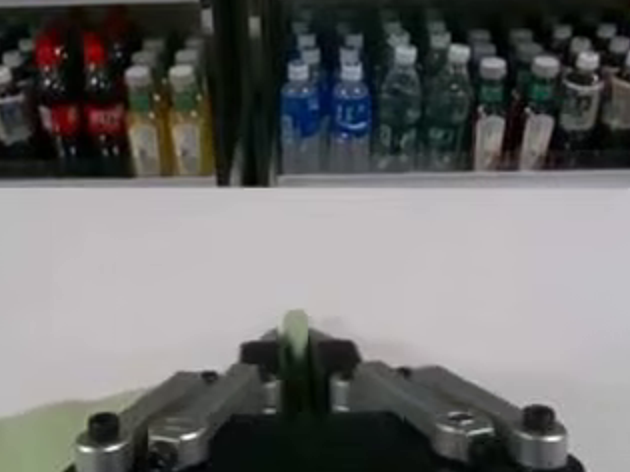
From this vantage point, how far off is the spot at (x=257, y=39)? Answer: 36.3 inches.
Tell me: the spot at (x=123, y=139) or the spot at (x=57, y=211), which is nearer the camera? Answer: The spot at (x=57, y=211).
The spot at (x=345, y=101) is how far from the camera? Answer: 40.1 inches.
Please report the distance between the lens and the spot at (x=495, y=203). Answer: 11.7 inches.
Compute the depth of the spot at (x=319, y=41) in camera coordinates. Answer: 45.2 inches.
Give me the depth of the spot at (x=617, y=299). Answer: 9.7 inches.
Kindly provide the distance between the spot at (x=57, y=211) and the spot at (x=495, y=203). Answer: 7.7 inches.
Not the pixel distance, the real one: how far is the spot at (x=617, y=299) from the spot at (x=345, y=101)? Answer: 31.8 inches.
